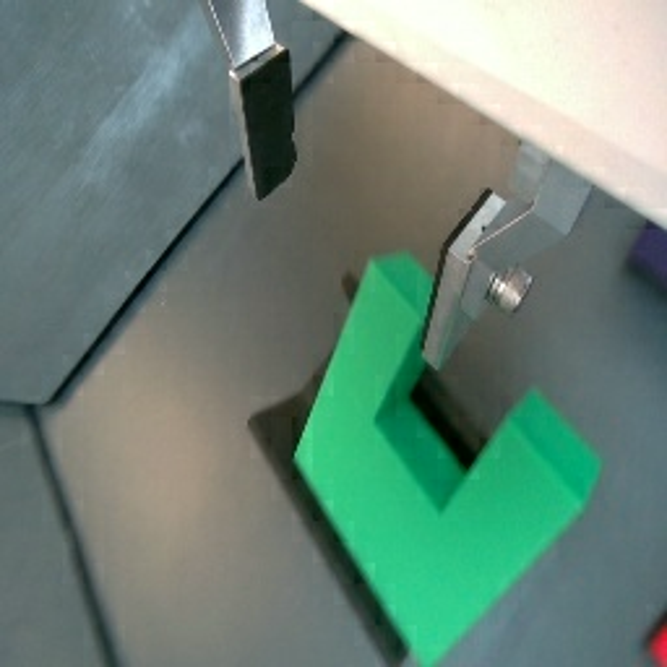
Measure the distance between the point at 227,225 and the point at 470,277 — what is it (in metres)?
0.25

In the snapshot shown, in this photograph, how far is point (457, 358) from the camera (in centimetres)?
24.3

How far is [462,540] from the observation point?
0.16 m

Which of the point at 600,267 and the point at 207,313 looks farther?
the point at 207,313

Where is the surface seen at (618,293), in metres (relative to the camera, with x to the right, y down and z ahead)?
(0.164, -0.017, 0.226)

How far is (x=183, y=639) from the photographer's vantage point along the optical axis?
250 millimetres

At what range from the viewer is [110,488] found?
29.2 cm

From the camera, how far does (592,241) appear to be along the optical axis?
0.24 metres

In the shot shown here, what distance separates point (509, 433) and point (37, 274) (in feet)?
1.09

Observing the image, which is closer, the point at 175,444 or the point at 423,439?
the point at 423,439

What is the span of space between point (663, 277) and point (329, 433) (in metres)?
0.19

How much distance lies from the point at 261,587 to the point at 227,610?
0.02 meters

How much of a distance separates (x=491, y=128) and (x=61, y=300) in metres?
0.33

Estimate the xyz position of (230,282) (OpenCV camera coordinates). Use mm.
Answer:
(-72, -28, 305)

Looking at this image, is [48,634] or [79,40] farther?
[79,40]

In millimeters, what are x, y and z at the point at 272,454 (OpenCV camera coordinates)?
(-30, 50, 223)

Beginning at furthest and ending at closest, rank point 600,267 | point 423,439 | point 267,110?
point 600,267 > point 423,439 > point 267,110

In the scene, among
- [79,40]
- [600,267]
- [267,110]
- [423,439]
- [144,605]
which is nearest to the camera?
[267,110]

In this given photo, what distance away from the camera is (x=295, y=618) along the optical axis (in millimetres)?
234

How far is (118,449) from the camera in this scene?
298 millimetres

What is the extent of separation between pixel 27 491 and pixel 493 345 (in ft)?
1.09

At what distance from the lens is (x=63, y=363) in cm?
31.8

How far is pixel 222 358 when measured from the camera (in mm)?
291
